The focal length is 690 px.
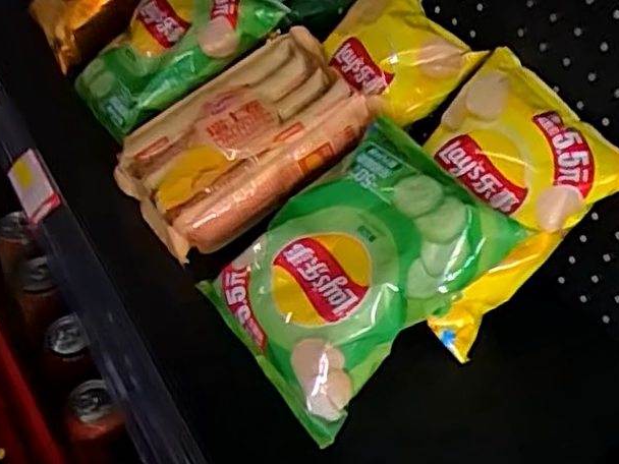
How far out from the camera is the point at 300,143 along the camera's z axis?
1.897 feet

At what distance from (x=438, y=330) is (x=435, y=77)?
219 millimetres

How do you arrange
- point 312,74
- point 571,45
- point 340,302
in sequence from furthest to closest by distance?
1. point 312,74
2. point 571,45
3. point 340,302

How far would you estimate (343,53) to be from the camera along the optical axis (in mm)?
647

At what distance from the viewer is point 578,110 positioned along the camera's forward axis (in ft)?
1.78

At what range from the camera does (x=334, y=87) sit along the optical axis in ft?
1.95

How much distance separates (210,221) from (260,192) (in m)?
0.05

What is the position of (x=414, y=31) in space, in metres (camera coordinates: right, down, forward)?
(0.096, -0.184, 0.637)

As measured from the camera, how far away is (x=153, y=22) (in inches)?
27.15

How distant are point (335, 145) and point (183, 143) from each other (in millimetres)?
137

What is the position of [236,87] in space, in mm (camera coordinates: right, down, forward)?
(-67, -133, 635)

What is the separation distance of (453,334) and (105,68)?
0.43 m

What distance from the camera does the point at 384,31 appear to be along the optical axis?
0.66m

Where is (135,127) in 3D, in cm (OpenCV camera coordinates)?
(-16.7, -10.1, 66.2)

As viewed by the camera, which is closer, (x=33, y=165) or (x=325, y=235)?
(x=325, y=235)

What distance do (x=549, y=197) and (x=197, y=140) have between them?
11.65 inches

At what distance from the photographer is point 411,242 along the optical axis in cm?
48.1

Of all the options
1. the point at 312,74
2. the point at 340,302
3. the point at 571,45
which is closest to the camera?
the point at 340,302

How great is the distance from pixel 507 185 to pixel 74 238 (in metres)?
0.37

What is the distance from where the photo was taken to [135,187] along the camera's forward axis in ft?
2.08

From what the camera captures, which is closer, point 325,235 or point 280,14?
point 325,235

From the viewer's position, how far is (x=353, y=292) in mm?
488

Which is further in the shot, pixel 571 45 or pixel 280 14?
pixel 280 14
